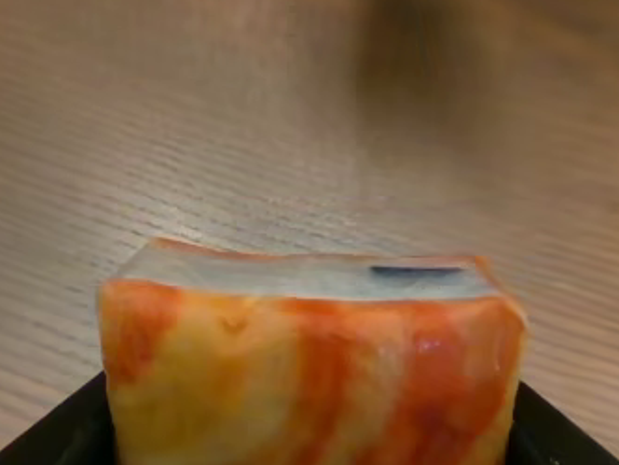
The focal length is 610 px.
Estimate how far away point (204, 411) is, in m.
0.069
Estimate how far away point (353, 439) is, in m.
0.068
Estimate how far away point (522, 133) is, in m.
0.200
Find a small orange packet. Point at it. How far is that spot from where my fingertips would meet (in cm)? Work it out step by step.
Where the fingertips would meet: pixel (294, 389), depth ≈ 9.5 cm
Small orange packet: pixel (316, 370), depth ≈ 6.7 cm
Ahead = object depth - fingertip depth = 6.7 - 9.5 = -2.8 cm
Right of the fingertips ≈ 0.3 cm
Down from the fingertips ≈ -1.2 cm
Straight-line distance = √(ahead² + right² + down²) = √((-2.8)² + 0.3² + (-1.2)²) = 3.1 cm
